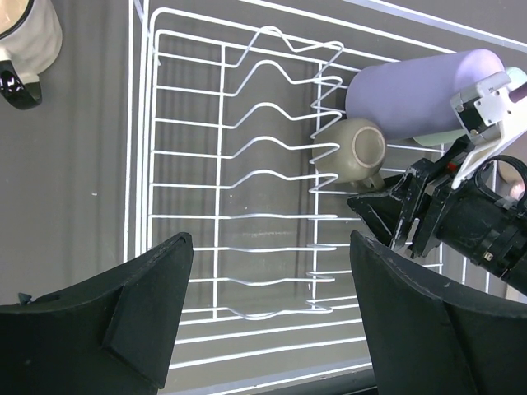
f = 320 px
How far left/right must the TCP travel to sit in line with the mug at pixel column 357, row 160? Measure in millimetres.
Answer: 84 mm right
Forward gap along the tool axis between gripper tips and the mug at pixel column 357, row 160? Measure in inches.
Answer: 5.7 in
